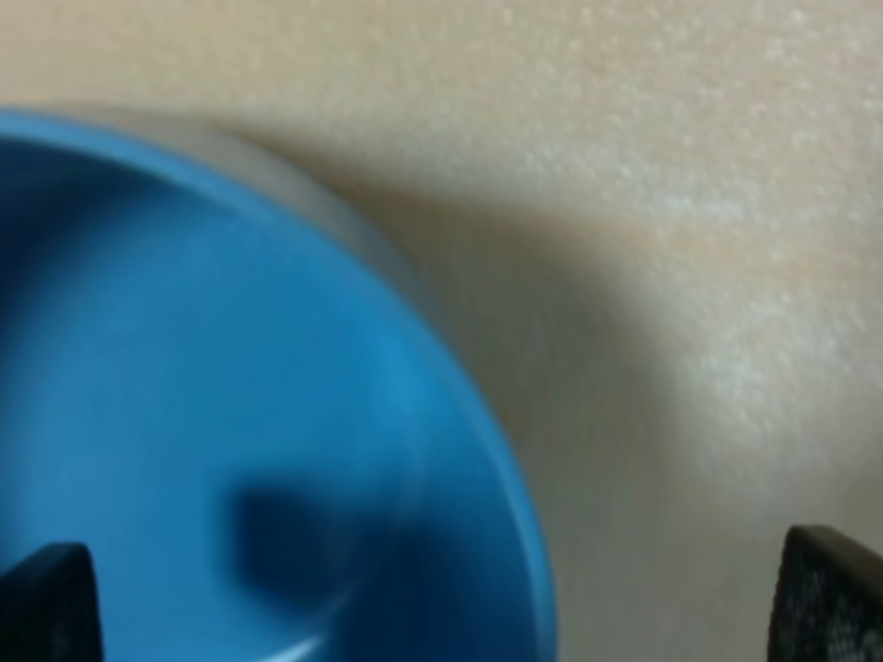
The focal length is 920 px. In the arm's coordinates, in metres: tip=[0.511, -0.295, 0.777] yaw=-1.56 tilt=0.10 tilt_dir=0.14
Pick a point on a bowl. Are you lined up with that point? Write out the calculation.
Bowl: at (192, 379)
Where the gripper would land: (422, 509)
Offset right in the image ≈ -0.037 m
Offset up in the image ≈ 0.018 m
Image right, in the arm's axes = (cos(yaw), sin(yaw)) = (cos(-1.56), sin(-1.56)) = (0.011, -1.000)
Image up, in the arm's axes = (-sin(yaw), cos(yaw)) = (1.000, 0.011)
Move = offset right × image right + offset up × image up = -0.037 × (0.011, -1.000) + 0.018 × (1.000, 0.011) = (0.018, 0.037) m
New position = tip + move = (0.511, -0.295) + (0.018, 0.037) = (0.529, -0.258) m
Distance to move = √(0.018² + 0.037²) = 0.041 m
Lined up (within 0.02 m)? 0.041 ≥ 0.02, so no
